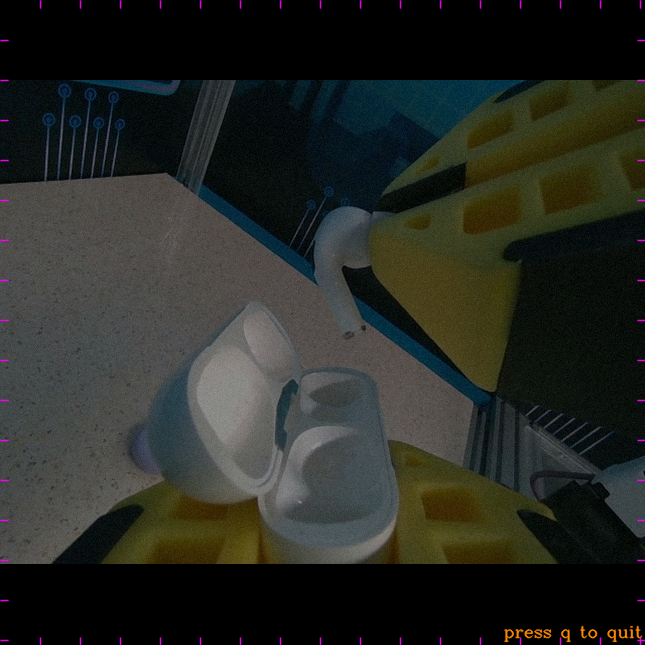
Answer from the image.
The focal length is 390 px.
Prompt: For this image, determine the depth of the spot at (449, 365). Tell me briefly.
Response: That's 72.1 centimeters.

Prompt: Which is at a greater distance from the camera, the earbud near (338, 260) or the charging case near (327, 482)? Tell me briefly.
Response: The earbud is the more distant one.

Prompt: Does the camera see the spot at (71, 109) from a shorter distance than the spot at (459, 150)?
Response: no

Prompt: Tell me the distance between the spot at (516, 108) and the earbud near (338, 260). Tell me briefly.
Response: My estimate is 5.0 centimeters.

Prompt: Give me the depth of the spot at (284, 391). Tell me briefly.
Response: It's about 8.5 centimeters away.

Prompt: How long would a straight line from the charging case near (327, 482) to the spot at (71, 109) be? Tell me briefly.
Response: Roughly 65.8 centimeters in a straight line.

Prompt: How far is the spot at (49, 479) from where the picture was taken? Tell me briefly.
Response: Around 29.2 centimeters.

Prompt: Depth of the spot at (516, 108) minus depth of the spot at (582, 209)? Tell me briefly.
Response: The spot at (516, 108) sits 2.8 centimeters further back.

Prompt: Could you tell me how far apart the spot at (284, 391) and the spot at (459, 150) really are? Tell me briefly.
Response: That's roughly 6.6 centimeters.

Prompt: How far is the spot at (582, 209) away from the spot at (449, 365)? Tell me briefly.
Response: My estimate is 70.1 centimeters.

